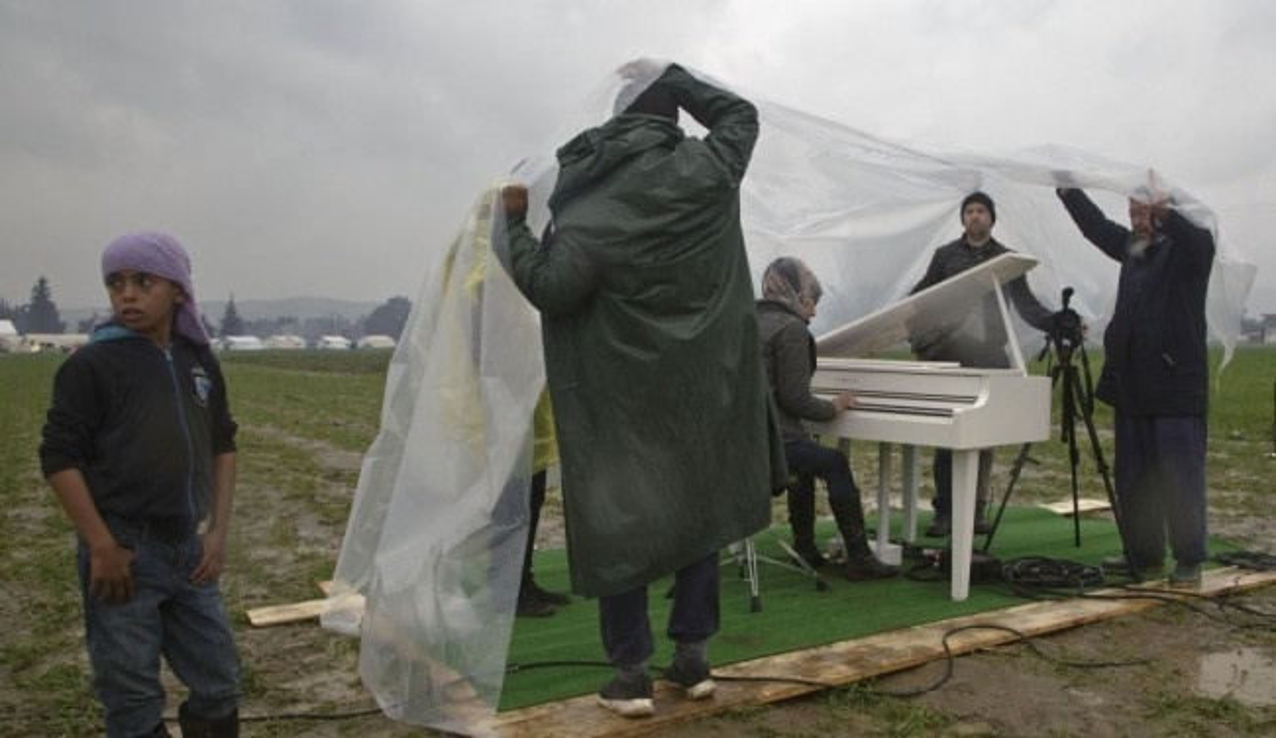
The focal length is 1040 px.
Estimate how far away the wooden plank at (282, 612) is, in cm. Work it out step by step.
Endpoints: (247, 619), (327, 608)
Real span: about 34.1 cm
Span in the image = sqrt((327 - 247)^2 + (619 - 608)^2) = 81 px
Distance from the camera = focal length * real span / span in the image = 1040 * 34.1 / 81 = 437.8 cm
